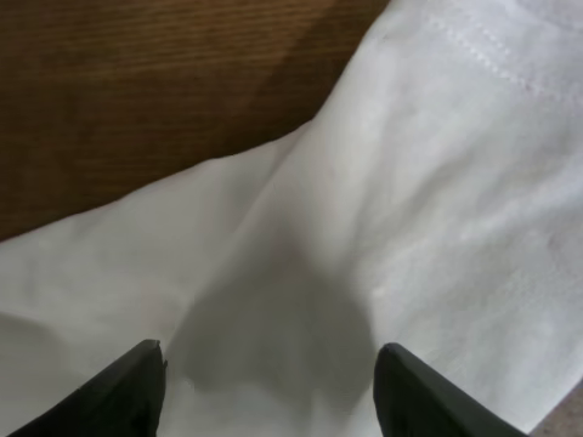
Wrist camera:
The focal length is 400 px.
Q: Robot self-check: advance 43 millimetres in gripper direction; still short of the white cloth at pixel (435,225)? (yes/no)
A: No.
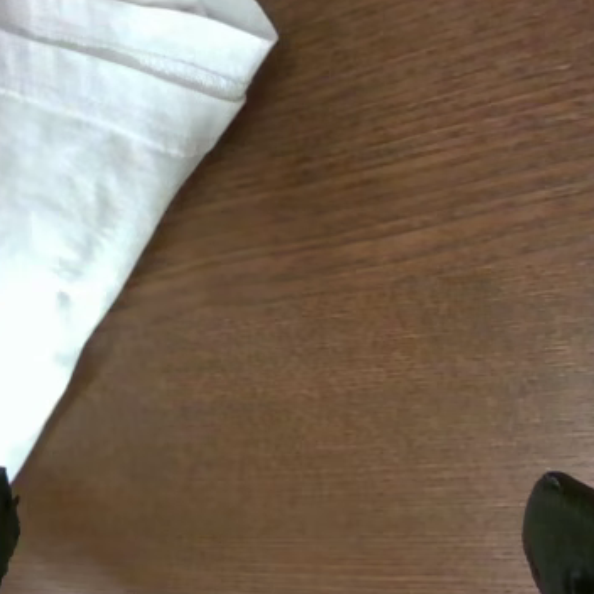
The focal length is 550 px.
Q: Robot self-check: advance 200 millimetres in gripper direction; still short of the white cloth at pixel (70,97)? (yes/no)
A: No.
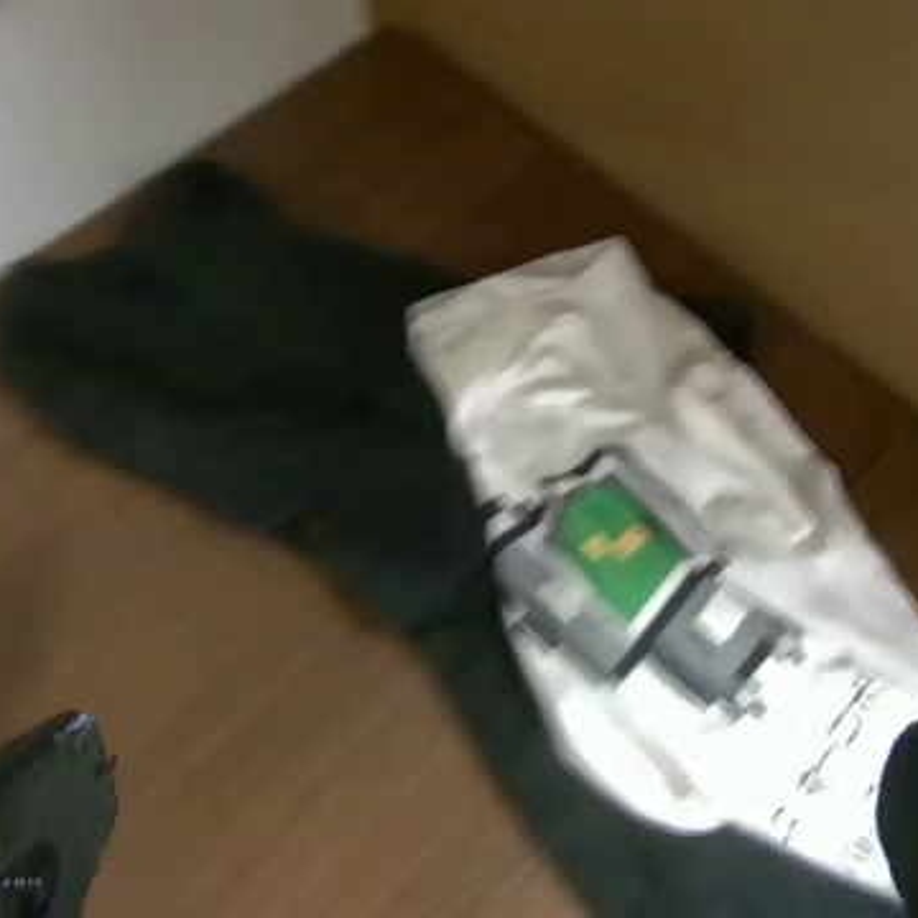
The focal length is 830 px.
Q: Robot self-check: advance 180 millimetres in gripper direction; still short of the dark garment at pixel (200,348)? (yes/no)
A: Yes.
